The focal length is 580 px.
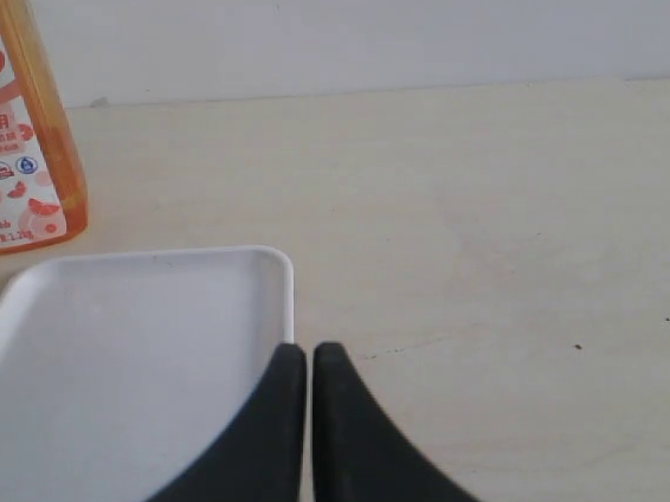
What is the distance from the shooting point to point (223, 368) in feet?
1.147

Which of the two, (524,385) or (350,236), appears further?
(350,236)

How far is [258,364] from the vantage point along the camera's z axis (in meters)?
0.351

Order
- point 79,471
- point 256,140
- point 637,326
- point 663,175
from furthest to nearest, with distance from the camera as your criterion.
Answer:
1. point 256,140
2. point 663,175
3. point 637,326
4. point 79,471

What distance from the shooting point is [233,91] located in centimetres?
65.7

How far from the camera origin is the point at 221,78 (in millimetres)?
644

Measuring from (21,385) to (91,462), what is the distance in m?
0.077

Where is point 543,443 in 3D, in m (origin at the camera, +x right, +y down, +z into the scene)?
(0.106, 0.098, 0.307)

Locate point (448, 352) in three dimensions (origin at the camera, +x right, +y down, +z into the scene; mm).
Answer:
(68, 61, 355)

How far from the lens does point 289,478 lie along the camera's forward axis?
0.072 metres

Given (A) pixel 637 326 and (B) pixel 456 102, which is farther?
(B) pixel 456 102

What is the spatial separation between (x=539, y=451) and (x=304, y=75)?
0.479 meters

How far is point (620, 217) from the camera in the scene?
1.512ft

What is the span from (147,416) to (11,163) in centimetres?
20.0

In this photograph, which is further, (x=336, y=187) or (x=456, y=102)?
(x=456, y=102)

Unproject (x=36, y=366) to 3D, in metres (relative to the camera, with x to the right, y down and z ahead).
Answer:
(-0.181, 0.070, 0.355)

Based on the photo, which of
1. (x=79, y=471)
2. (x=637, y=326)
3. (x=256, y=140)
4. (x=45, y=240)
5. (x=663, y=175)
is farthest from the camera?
(x=256, y=140)

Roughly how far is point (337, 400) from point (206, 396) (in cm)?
26.0

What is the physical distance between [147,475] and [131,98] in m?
0.474

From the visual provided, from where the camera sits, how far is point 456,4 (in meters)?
0.613

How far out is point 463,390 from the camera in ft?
1.093

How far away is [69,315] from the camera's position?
1.277ft

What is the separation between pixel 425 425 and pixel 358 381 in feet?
0.767
